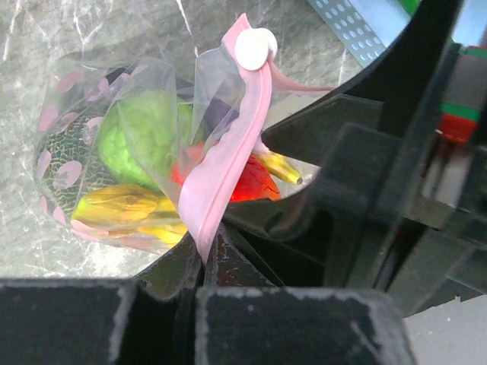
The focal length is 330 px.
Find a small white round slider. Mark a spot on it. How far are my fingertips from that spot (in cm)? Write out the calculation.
Where the fingertips would meet: at (210, 223), depth ≈ 14.9 cm
Small white round slider: at (255, 46), depth ≈ 13.2 cm
Ahead = object depth − fingertip depth = 13.2 − 14.9 = -1.7 cm
Right of the fingertips ≈ 1.9 cm
Down from the fingertips ≈ -7.3 cm
Total distance = √(ahead² + right² + down²) = √((-1.7)² + 1.9² + (-7.3)²) = 7.7 cm
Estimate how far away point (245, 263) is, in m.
0.092
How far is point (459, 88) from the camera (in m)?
0.071
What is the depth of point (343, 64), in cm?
37.9
